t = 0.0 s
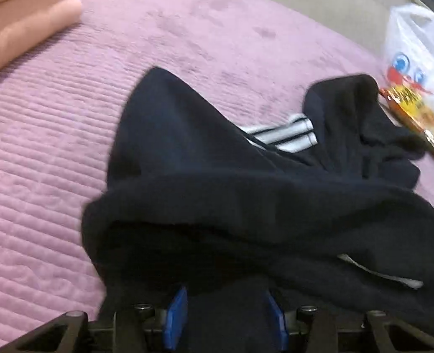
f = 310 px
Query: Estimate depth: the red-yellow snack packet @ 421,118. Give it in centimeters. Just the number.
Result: 61.8
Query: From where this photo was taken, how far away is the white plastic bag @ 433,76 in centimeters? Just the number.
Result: 77.9
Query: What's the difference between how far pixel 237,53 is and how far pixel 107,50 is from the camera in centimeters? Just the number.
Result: 13.4
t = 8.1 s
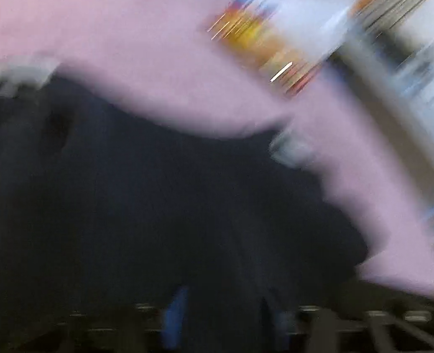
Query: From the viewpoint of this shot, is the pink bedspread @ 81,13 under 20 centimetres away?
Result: No.
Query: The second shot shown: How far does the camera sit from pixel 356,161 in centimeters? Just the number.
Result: 63.7
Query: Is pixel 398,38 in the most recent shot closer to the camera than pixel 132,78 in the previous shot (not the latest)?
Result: No.
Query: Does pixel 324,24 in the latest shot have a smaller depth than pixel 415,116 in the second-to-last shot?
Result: No.
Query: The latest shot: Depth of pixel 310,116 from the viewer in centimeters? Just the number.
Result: 62.5
